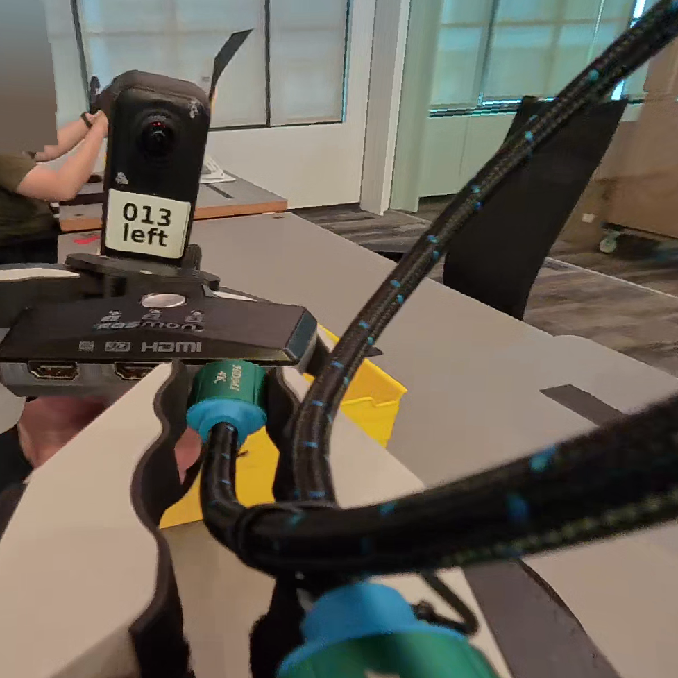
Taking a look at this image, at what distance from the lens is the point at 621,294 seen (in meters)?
3.497

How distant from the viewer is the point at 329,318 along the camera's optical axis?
1.007 m

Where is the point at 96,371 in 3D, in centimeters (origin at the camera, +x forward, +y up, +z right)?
(15.7, -1.0, -7.4)

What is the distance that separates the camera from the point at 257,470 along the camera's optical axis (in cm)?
46.1

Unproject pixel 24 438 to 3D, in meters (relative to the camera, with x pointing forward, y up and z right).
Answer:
(0.267, -0.053, -0.169)

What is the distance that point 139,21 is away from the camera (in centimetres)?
463.2

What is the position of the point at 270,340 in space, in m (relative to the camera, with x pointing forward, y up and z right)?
(0.163, -0.001, -0.021)

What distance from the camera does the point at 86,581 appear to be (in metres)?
0.066

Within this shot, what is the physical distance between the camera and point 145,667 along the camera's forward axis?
0.201 feet

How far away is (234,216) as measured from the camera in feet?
6.277

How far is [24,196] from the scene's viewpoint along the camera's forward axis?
1.840 m

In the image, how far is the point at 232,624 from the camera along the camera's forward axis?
0.370 meters
